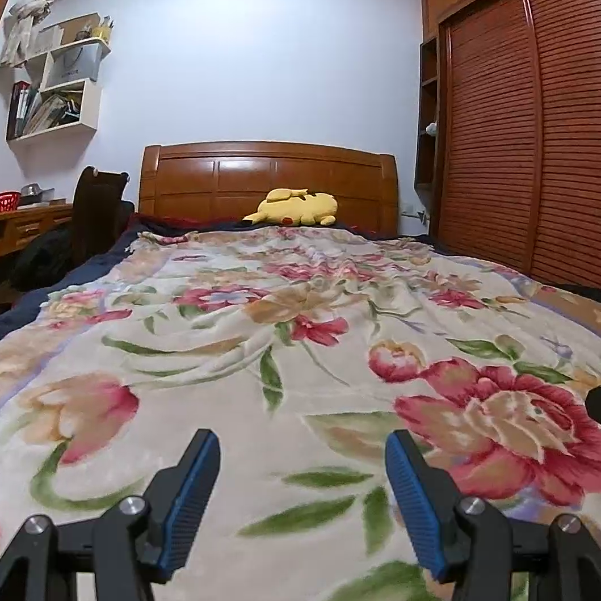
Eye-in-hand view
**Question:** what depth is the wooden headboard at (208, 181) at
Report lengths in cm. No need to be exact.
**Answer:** 168 centimeters.

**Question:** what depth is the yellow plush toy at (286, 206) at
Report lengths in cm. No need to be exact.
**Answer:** 162 centimeters.

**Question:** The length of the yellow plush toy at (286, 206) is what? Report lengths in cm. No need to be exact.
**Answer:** 39 centimeters.

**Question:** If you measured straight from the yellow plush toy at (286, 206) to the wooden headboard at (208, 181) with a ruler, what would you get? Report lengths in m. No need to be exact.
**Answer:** 0.48 meters.

